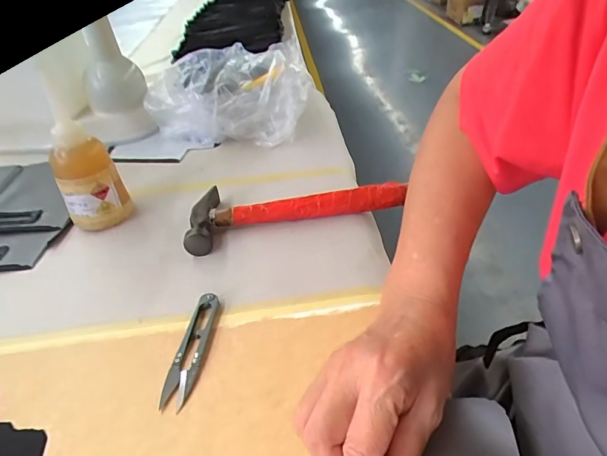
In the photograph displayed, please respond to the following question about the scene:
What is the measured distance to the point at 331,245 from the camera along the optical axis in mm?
432

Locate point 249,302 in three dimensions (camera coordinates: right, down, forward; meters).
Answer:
(-0.048, 0.066, 0.378)

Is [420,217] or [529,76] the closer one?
[529,76]

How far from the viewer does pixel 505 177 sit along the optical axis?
0.338 metres

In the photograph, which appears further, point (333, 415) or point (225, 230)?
point (225, 230)

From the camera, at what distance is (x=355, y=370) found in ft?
0.805

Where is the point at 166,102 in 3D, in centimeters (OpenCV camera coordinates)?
(-19.0, -17.4, 59.0)

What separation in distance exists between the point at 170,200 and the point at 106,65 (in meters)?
0.233

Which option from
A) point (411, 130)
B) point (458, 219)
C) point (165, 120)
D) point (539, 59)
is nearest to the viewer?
point (539, 59)

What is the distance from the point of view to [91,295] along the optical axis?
0.417 meters

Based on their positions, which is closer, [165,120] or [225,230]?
[225,230]

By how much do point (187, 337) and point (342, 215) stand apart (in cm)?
20.6

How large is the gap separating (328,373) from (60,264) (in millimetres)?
324

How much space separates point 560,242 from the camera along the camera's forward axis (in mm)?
227

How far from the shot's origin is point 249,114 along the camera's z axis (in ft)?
1.902

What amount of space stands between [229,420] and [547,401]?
8.37 inches

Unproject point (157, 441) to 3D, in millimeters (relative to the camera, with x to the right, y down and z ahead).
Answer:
(-99, 145, 288)

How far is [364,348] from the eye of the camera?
25.6 centimetres

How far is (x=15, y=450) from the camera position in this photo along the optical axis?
291mm

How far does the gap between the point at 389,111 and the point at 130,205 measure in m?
2.271

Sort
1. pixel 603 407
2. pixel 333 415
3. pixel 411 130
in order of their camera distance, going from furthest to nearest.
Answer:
pixel 411 130, pixel 333 415, pixel 603 407

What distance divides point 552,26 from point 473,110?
0.314 ft

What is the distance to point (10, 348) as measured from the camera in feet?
1.172
